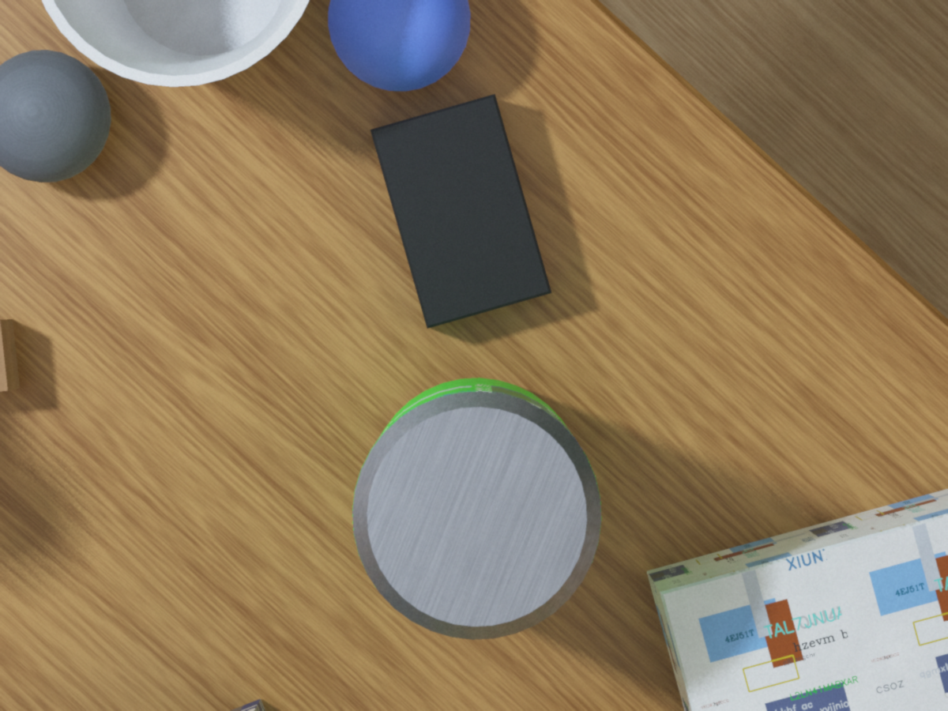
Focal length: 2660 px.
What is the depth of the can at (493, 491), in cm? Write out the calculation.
Real size: about 6.7 cm
Edges: (402, 613), (553, 411)
Apparent size = sqrt((553 - 402)^2 + (613 - 411)^2) = 252 px
Distance from the camera = focal length * real size / apparent size = 2660 * 6.7 / 252 = 70.7 cm
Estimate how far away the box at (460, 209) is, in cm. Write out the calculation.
Real size: about 6.2 cm
Edges: (432, 111), (489, 310)
Apparent size = sqrt((489 - 432)^2 + (310 - 111)^2) = 207 px
Distance from the camera = focal length * real size / apparent size = 2660 * 6.2 / 207 = 79.7 cm
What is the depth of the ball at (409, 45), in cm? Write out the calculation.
Real size: about 3.9 cm
Edges: (333, 45), (465, 45)
Apparent size = 465 - 333 = 132 px
Distance from the camera = focal length * real size / apparent size = 2660 * 3.9 / 132 = 78.6 cm
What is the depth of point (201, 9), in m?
0.816
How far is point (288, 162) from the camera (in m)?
0.821
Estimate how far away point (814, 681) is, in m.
0.765
